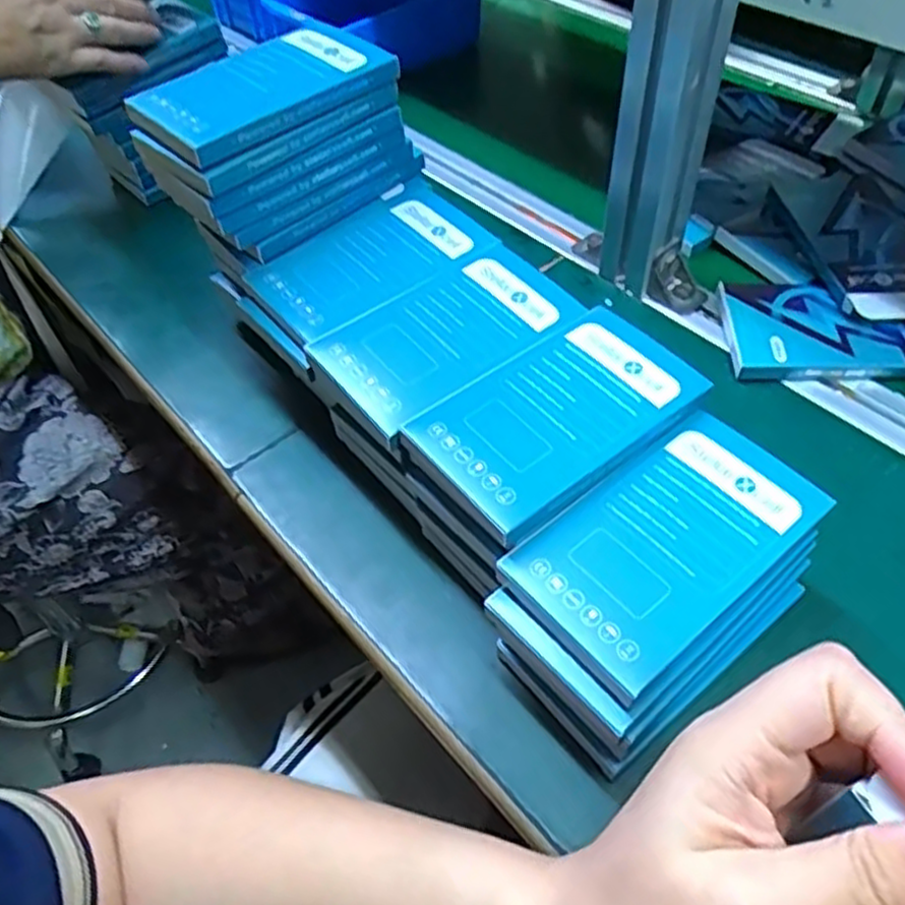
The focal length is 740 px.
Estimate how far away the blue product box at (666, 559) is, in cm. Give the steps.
Edge pixels: (560, 643), (758, 446)
True size: about 12.0 cm
Size in pixels = sqrt((758 - 560)^2 + (643 - 446)^2) = 279 px
Depth = focal length * true size / size in pixels = 740 * 12.0 / 279 = 31.8 cm
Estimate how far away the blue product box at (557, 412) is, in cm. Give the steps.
Edge pixels: (447, 496), (654, 341)
True size: about 12.2 cm
Size in pixels = sqrt((654 - 447)^2 + (496 - 341)^2) = 259 px
Depth = focal length * true size / size in pixels = 740 * 12.2 / 259 = 34.9 cm
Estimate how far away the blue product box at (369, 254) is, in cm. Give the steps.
Edge pixels: (266, 313), (458, 209)
True size: about 12.8 cm
Size in pixels = sqrt((458 - 266)^2 + (313 - 209)^2) = 218 px
Depth = focal length * true size / size in pixels = 740 * 12.8 / 218 = 43.4 cm
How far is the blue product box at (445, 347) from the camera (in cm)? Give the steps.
Edge pixels: (330, 404), (530, 264)
True size: about 12.6 cm
Size in pixels = sqrt((530 - 330)^2 + (404 - 264)^2) = 244 px
Depth = focal length * true size / size in pixels = 740 * 12.6 / 244 = 38.2 cm
